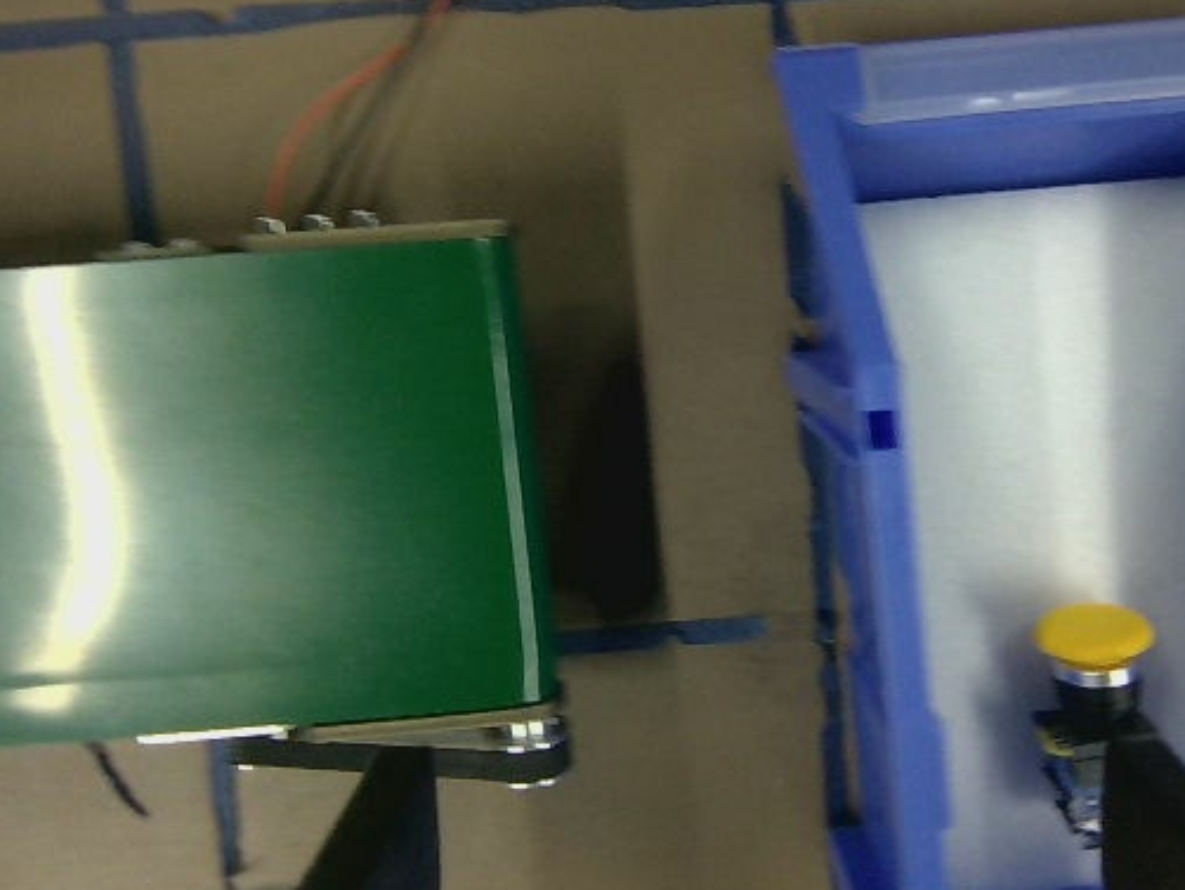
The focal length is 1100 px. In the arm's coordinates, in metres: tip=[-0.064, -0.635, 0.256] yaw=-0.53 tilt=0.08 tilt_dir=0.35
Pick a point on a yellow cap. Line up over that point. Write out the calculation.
Yellow cap: at (1094, 638)
Going straight down, the gripper lands at: (683, 488)
Offset right in the image ≈ 0.139 m
Offset up in the image ≈ -0.048 m
Image right, in the arm's axes = (cos(yaw), sin(yaw)) = (cos(-0.53), sin(-0.53)) = (0.863, -0.506)
Image up, in the arm's axes = (-sin(yaw), cos(yaw)) = (0.506, 0.863)
Move = offset right · image right + offset up · image up = 0.139 · (0.863, -0.506) + (-0.048) · (0.506, 0.863) = (0.096, -0.112) m
Target = tip + move = (-0.064, -0.635) + (0.096, -0.112) = (0.032, -0.747) m
Distance to move = √(0.096² + (-0.112)²) = 0.148 m
Lined up to begin with (within 0.02 m)? 0.148 ≥ 0.02, so no
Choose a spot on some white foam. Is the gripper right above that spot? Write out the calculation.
White foam: at (1105, 338)
Going straight down, the gripper lands at: (683, 488)
Offset right in the image ≈ 0.150 m
Offset up in the image ≈ 0.054 m
Image right, in the arm's axes = (cos(yaw), sin(yaw)) = (cos(-0.53), sin(-0.53)) = (0.863, -0.506)
Image up, in the arm's axes = (-sin(yaw), cos(yaw)) = (0.506, 0.863)
Move = offset right · image right + offset up · image up = 0.150 · (0.863, -0.506) + 0.054 · (0.506, 0.863) = (0.157, -0.029) m
Target = tip + move = (-0.064, -0.635) + (0.157, -0.029) = (0.093, -0.664) m
Distance to move = √(0.157² + (-0.029)²) = 0.160 m
Lined up (within 0.02 m)? 0.160 ≥ 0.02, so no
